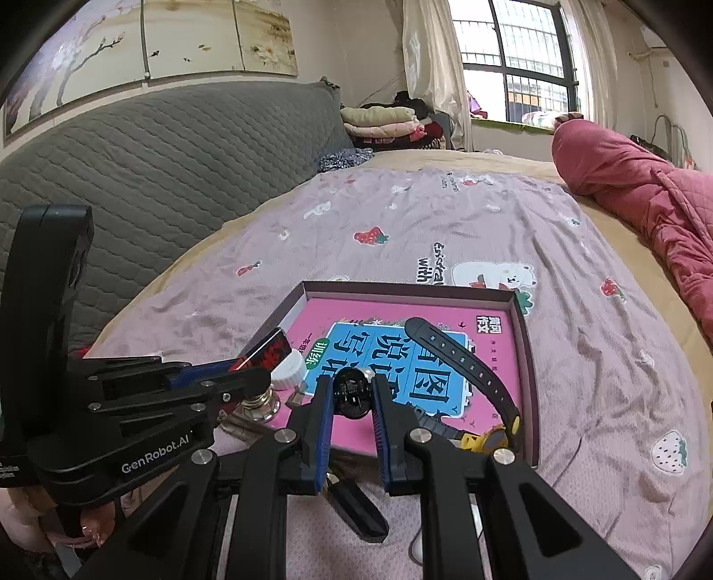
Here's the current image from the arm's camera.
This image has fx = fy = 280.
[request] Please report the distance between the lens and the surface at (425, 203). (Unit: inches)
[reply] Its depth is about 25.2 inches.
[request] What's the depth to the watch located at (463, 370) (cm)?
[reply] Estimated at 15.3 centimetres.
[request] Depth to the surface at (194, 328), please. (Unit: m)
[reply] Its depth is about 0.385 metres.
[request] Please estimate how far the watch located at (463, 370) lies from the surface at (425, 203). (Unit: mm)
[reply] It comes to 589 millimetres.
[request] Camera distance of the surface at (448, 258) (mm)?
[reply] 452 millimetres.
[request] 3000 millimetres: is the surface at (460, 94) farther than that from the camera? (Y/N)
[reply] N
